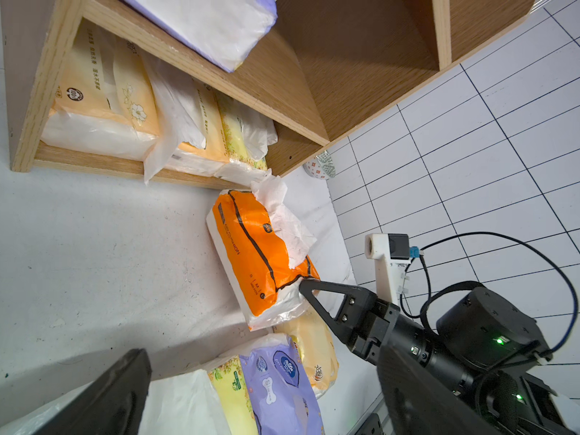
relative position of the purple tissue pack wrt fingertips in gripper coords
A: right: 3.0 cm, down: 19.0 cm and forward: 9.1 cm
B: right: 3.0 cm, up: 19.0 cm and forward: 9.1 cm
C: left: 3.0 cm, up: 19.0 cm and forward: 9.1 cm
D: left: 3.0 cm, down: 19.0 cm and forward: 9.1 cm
A: right: 3.0 cm, down: 19.0 cm and forward: 9.1 cm
